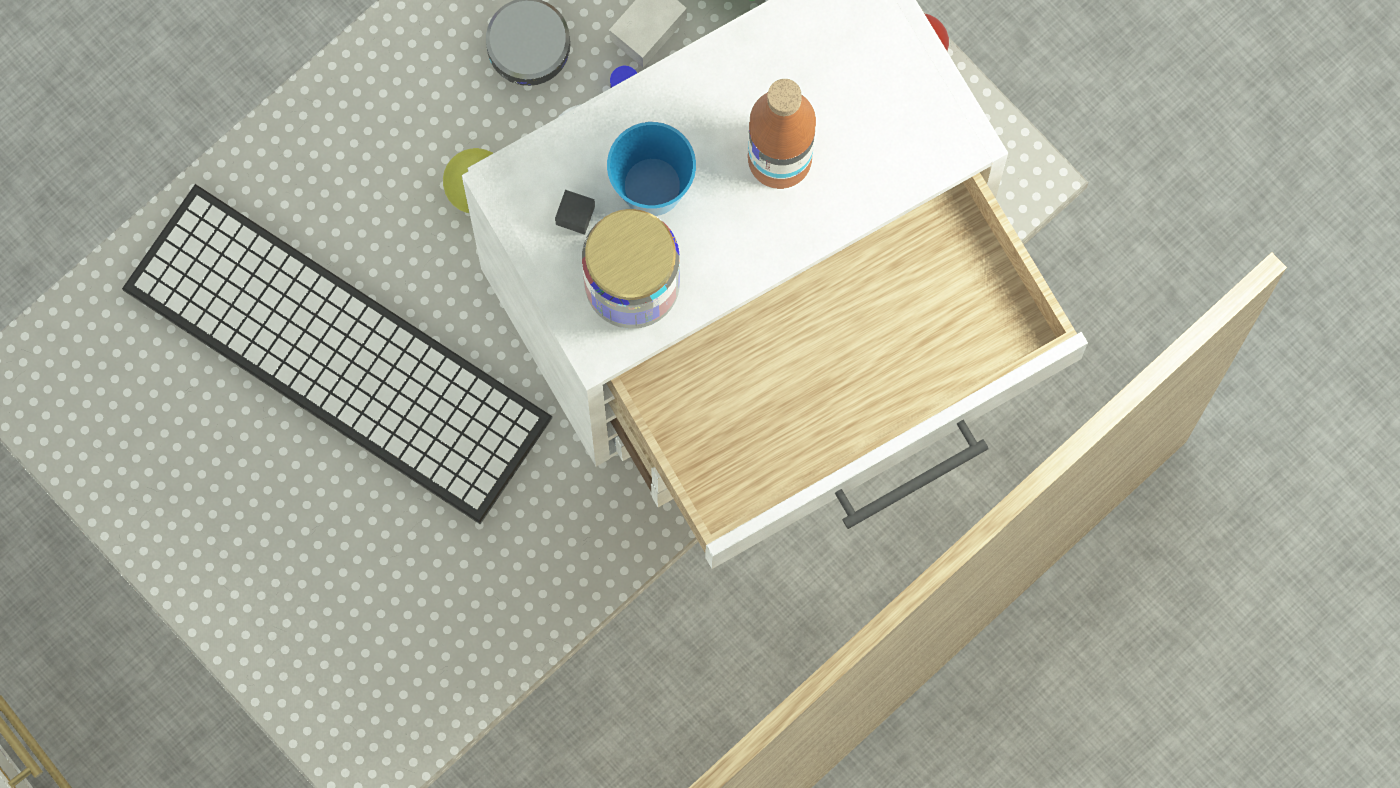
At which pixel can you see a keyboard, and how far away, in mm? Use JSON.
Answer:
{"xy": [337, 353], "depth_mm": 4727}

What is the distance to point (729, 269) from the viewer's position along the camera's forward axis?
14.254ft

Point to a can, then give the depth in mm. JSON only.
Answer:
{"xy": [528, 42], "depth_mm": 4766}

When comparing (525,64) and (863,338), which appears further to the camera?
(525,64)

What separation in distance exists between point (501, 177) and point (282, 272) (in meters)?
0.46

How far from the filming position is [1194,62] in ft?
17.82

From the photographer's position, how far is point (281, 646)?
468.5 cm

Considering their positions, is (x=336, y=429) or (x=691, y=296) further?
(x=336, y=429)

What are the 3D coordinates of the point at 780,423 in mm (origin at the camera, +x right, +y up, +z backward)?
(75, -28, -4413)

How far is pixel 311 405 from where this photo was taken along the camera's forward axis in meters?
4.72

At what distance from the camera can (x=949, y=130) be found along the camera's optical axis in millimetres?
4370

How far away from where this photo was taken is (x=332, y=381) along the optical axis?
15.480 ft

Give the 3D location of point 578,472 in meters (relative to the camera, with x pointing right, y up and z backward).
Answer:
(-0.122, -0.079, -4.718)

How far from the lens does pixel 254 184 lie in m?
4.77

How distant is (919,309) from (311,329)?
665 millimetres

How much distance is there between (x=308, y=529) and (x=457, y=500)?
0.15 m

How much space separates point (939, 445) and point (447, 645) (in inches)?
34.03

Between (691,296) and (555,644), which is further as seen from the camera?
(555,644)

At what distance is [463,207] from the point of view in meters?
4.72
